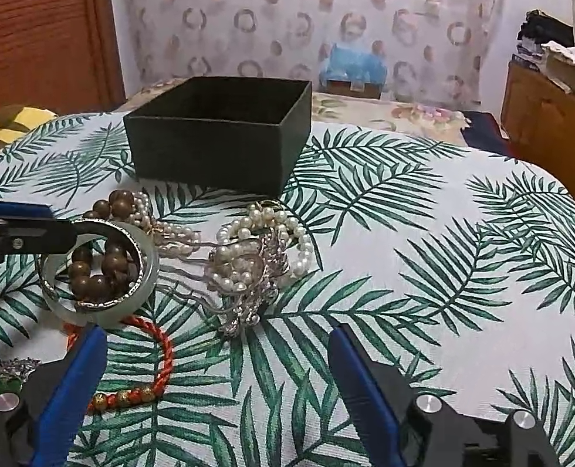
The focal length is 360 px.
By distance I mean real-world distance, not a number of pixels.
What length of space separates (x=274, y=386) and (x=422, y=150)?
0.281 m

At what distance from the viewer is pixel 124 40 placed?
1.952 m

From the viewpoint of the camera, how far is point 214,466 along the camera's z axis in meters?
0.117

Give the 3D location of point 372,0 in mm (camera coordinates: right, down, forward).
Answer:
(551, -1306, 1721)

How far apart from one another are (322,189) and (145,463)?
0.721ft

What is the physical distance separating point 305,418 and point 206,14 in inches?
89.39

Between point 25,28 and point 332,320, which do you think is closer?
point 332,320

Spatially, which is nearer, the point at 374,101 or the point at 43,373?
the point at 43,373

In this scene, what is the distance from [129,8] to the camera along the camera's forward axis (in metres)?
1.847

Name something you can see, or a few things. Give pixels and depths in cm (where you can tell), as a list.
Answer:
- bangle [148, 278]
- red cord bracelet [161, 357]
- small silver brooch [14, 373]: 13.3 cm

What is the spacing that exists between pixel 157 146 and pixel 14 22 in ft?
3.259

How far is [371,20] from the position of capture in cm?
179.2

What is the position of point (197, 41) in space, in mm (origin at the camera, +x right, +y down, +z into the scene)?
(-511, -1196, 1973)

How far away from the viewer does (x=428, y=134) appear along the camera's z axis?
1148 millimetres

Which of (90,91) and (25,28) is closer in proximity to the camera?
(25,28)

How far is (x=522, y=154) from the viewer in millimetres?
1672

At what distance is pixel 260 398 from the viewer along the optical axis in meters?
0.143

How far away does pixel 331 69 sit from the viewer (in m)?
1.918
